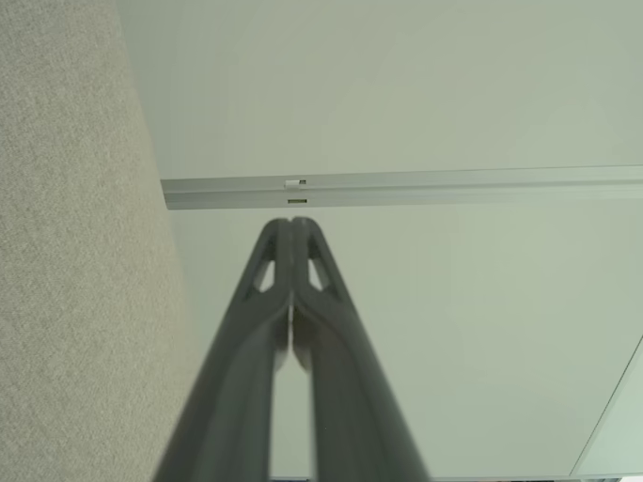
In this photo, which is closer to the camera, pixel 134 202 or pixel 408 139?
pixel 134 202

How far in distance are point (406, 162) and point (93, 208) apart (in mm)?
549

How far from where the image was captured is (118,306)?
1.041 ft

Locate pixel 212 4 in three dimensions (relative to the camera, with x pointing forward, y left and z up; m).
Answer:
(0.590, 0.146, 0.324)

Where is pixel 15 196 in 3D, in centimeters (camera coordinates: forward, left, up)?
(20.5, 14.7, 2.1)

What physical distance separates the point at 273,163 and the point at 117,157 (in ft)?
1.441

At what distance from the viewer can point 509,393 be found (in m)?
1.056

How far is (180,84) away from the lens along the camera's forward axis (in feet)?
2.150

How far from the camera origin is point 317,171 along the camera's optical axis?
2.504 feet

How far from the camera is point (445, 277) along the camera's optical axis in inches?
34.30

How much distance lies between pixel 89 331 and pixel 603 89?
28.19 inches

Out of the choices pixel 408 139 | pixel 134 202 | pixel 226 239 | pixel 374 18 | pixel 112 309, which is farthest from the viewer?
pixel 226 239

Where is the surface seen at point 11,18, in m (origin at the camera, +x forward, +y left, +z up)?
(0.199, 0.150, 0.108)

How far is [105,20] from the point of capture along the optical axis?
0.318 meters

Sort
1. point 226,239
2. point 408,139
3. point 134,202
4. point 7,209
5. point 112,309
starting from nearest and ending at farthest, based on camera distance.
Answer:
point 7,209 < point 112,309 < point 134,202 < point 408,139 < point 226,239

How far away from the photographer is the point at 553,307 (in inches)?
35.76

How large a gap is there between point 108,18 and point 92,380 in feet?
0.862

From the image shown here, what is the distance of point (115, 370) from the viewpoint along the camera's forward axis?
311 mm

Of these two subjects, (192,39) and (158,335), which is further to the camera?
(192,39)

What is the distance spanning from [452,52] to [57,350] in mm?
600

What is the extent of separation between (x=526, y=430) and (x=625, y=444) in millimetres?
251

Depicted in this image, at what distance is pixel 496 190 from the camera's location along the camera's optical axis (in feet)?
2.492

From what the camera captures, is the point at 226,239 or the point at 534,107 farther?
the point at 226,239
